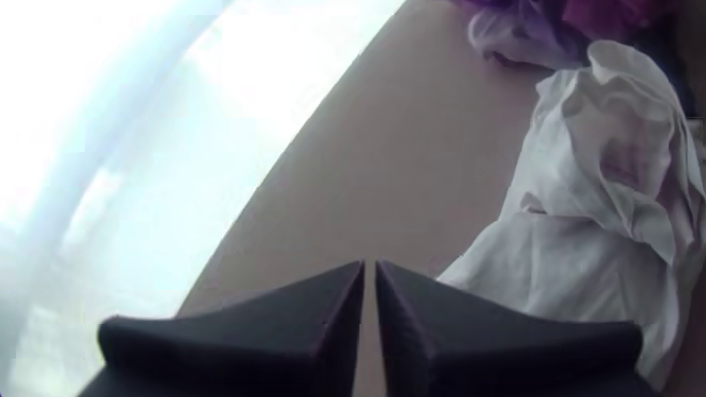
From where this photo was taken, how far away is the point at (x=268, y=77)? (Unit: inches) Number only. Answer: 23
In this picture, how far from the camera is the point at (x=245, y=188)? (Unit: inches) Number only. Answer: 22
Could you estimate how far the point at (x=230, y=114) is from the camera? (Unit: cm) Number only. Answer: 57
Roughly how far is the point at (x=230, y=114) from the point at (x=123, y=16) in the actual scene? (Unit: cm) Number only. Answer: 24
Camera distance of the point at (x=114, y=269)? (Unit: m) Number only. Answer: 0.52
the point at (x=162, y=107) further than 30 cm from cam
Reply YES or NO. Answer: YES
